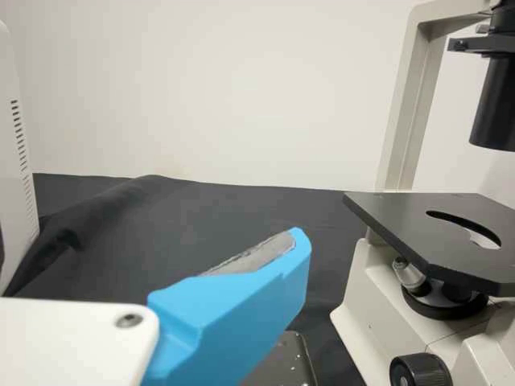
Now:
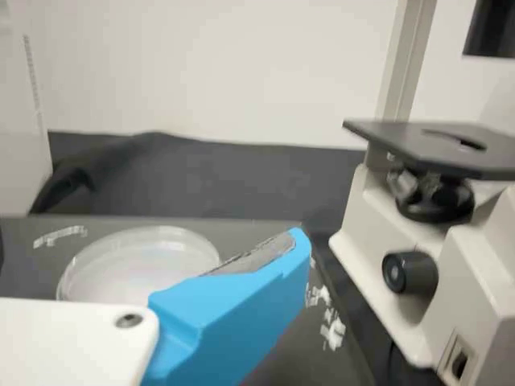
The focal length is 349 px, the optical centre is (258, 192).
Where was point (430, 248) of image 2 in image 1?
[443, 356]
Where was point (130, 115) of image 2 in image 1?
[126, 158]
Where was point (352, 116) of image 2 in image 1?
[349, 159]
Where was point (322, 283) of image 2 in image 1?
out of view
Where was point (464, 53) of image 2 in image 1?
[471, 142]
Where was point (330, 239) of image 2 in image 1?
[331, 313]
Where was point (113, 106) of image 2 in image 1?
[108, 149]
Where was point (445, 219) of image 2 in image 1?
[457, 317]
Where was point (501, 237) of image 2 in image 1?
out of view
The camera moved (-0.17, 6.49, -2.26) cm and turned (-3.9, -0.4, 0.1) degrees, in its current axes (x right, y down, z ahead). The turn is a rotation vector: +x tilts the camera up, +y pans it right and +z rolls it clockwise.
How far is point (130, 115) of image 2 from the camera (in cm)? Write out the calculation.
Same point in image 1: (126, 158)
Lens distortion: small
Without the rotation = (126, 158) rotated by (3.9, 0.4, -0.1) degrees = (128, 134)
Shift in y = 134 - 115 = 19 px
Pixels from centre = 134 - 192 = -58 px
Depth = (focal length × move down - pixels from centre × move ahead) / shift = (349 × 6.49 - (-58) × (-2.26)) / 19 = (2265.01 - 131.08) / 19 = 2133.93 / 19 = 112.3 cm
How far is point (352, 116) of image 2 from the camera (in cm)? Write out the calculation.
Same point in image 1: (349, 159)
Lens distortion: small
Without the rotation = (349, 159) rotated by (3.9, 0.4, -0.1) degrees = (352, 135)
Shift in y = 135 - 116 = 19 px
Pixels from centre = 135 - 192 = -57 px
Depth = (focal length × move down - pixels from centre × move ahead) / shift = (349 × 6.49 - (-57) × (-2.26)) / 19 = (2265.01 - 128.82) / 19 = 2136.19 / 19 = 112.4 cm
